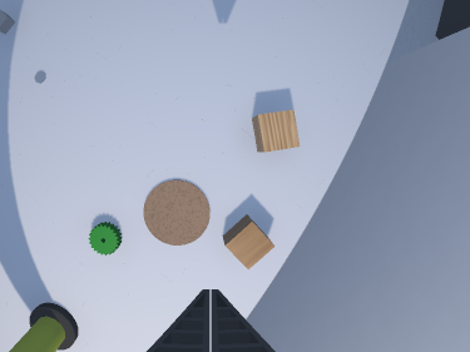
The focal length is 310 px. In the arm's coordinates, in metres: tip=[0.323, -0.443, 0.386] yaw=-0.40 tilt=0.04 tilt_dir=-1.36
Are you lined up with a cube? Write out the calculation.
Cube: at (276, 130)
Spot straight below the gripper: (205, 201)
Gap right in the picture ≈ 0.090 m
Gap up in the picture ≈ 0.097 m
Picture right, in the arm's axes = (cos(yaw), sin(yaw)) = (cos(-0.40), sin(-0.40)) = (0.921, -0.389)
Picture up, in the arm's axes = (-sin(yaw), cos(yaw)) = (0.389, 0.921)
Move = gap right × picture right + gap up × picture up = 0.090 × (0.921, -0.389) + 0.097 × (0.389, 0.921) = (0.121, 0.054) m
Target = tip + move = (0.323, -0.443) + (0.121, 0.054) = (0.444, -0.389) m
Distance to move = √(0.121² + 0.054²) = 0.133 m
Lined up (within 0.02 m)? 0.133 ≥ 0.02, so no
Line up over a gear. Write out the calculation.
Gear: at (105, 238)
Spot straight below the gripper: (205, 201)
Gap right in the picture ≈ -0.142 m
Gap up in the picture ≈ -0.049 m
Picture right, in the arm's axes = (cos(yaw), sin(yaw)) = (cos(-0.40), sin(-0.40)) = (0.921, -0.389)
Picture up, in the arm's axes = (-sin(yaw), cos(yaw)) = (0.389, 0.921)
Move = gap right × picture right + gap up × picture up = -0.142 × (0.921, -0.389) + (-0.049) × (0.389, 0.921) = (-0.150, 0.010) m
Target = tip + move = (0.323, -0.443) + (-0.150, 0.010) = (0.173, -0.433) m
Distance to move = √((-0.150)² + 0.010²) = 0.150 m
Lined up before the move (within 0.02 m)? 0.150 ≥ 0.02, so no
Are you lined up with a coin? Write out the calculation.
Coin: at (40, 77)
Spot straight below the gripper: (205, 201)
Gap right in the picture ≈ -0.253 m
Gap up in the picture ≈ 0.195 m
Picture right, in the arm's axes = (cos(yaw), sin(yaw)) = (cos(-0.40), sin(-0.40)) = (0.921, -0.389)
Picture up, in the arm's axes = (-sin(yaw), cos(yaw)) = (0.389, 0.921)
Move = gap right × picture right + gap up × picture up = -0.253 × (0.921, -0.389) + 0.195 × (0.389, 0.921) = (-0.157, 0.278) m
Target = tip + move = (0.323, -0.443) + (-0.157, 0.278) = (0.166, -0.165) m
Distance to move = √((-0.157)² + 0.278²) = 0.319 m
Lined up (within 0.02 m)? 0.319 ≥ 0.02, so no
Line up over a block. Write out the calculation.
Block: at (247, 242)
Spot straight below the gripper: (205, 201)
Gap right in the picture ≈ 0.053 m
Gap up in the picture ≈ -0.047 m
Picture right, in the arm's axes = (cos(yaw), sin(yaw)) = (cos(-0.40), sin(-0.40)) = (0.921, -0.389)
Picture up, in the arm's axes = (-sin(yaw), cos(yaw)) = (0.389, 0.921)
Move = gap right × picture right + gap up × picture up = 0.053 × (0.921, -0.389) + (-0.047) × (0.389, 0.921) = (0.031, -0.064) m
Target = tip + move = (0.323, -0.443) + (0.031, -0.064) = (0.354, -0.507) m
Distance to move = √(0.031² + (-0.064)²) = 0.071 m
Lined up before the move (within 0.02 m)? 0.071 ≥ 0.02, so no
